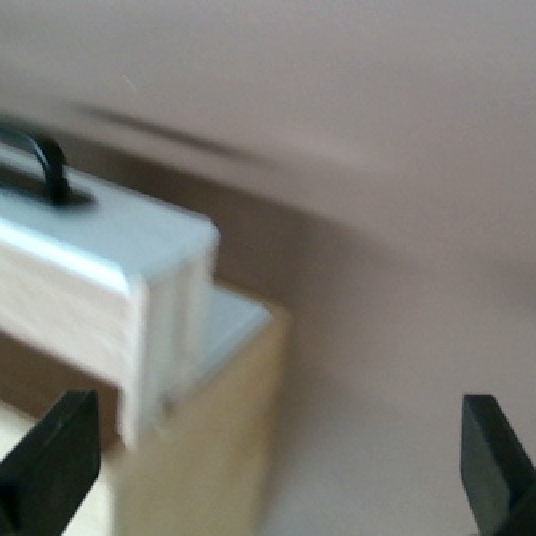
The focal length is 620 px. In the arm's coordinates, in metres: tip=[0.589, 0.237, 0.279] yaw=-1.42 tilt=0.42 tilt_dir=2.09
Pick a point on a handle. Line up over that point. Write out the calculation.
Handle: at (5, 132)
Where the gripper would land: (463, 172)
Offset right in the image ≈ -0.231 m
Offset up in the image ≈ 0.039 m
Image right, in the arm's axes = (cos(yaw), sin(yaw)) = (cos(-1.42), sin(-1.42)) = (0.150, -0.989)
Image up, in the arm's axes = (-sin(yaw), cos(yaw)) = (0.989, 0.150)
Move = offset right * image right + offset up * image up = -0.231 * (0.150, -0.989) + 0.039 * (0.989, 0.150) = (0.004, 0.234) m
Goal = tip + move = (0.589, 0.237) + (0.004, 0.234) = (0.593, 0.471) m
Distance to move = sqrt(0.004^2 + 0.234^2) = 0.234 m
Lined up before the move (within 0.02 m)? 0.234 >= 0.02, so no
